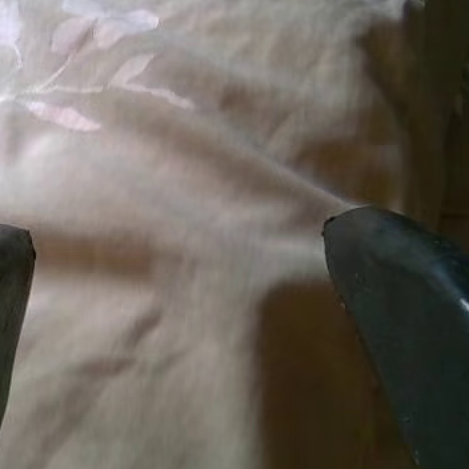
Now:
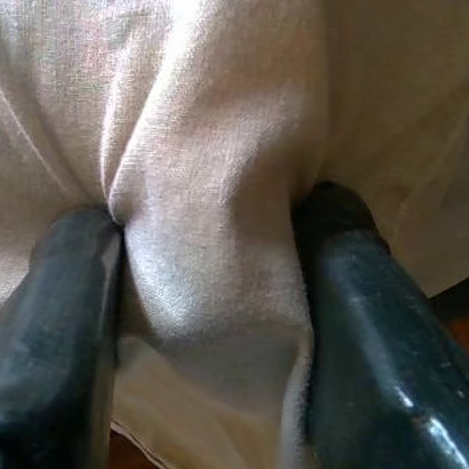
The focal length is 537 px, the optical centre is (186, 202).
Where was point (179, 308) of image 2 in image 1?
out of view
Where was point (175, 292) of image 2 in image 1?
out of view
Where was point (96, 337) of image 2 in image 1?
on the gripper
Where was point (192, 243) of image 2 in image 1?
out of view
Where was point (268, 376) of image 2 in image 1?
out of view
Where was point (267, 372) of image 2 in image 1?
out of view
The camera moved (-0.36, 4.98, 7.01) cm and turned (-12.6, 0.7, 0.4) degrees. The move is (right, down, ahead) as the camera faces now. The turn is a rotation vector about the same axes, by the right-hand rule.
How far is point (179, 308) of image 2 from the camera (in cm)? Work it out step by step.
Same point in image 1: out of view, so can't triangulate
Depth: about 7.5 cm
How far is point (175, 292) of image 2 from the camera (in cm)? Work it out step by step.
Same point in image 1: out of view, so can't triangulate
Depth: about 7.5 cm
